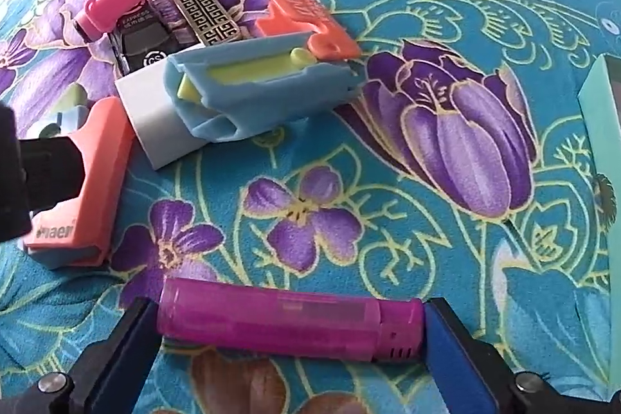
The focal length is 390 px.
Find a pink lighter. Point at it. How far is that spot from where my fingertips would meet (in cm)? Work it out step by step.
Where the fingertips would meet: at (289, 307), depth ≈ 12.9 cm
Pink lighter: at (268, 321), depth ≈ 10.9 cm
Forward = object depth - fingertip depth = 10.9 - 12.9 = -2.0 cm
Right of the fingertips ≈ -0.6 cm
Down from the fingertips ≈ -0.2 cm
Distance = sqrt(forward^2 + right^2 + down^2) = sqrt((-2.0)^2 + (-0.6)^2 + (-0.2)^2) = 2.1 cm
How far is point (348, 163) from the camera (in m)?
0.150
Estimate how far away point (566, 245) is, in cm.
12.4
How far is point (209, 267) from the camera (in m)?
0.133
